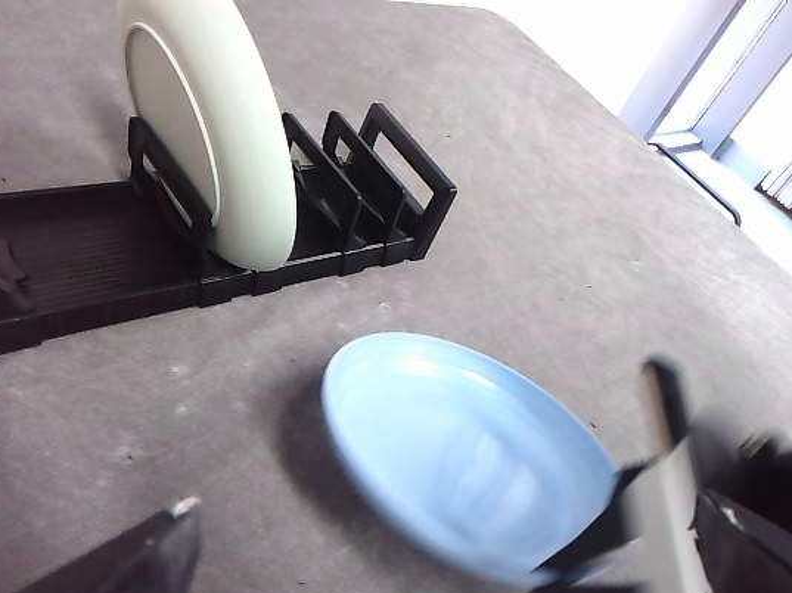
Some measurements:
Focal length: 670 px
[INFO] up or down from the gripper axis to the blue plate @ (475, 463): down
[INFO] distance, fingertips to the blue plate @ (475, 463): 13 inches
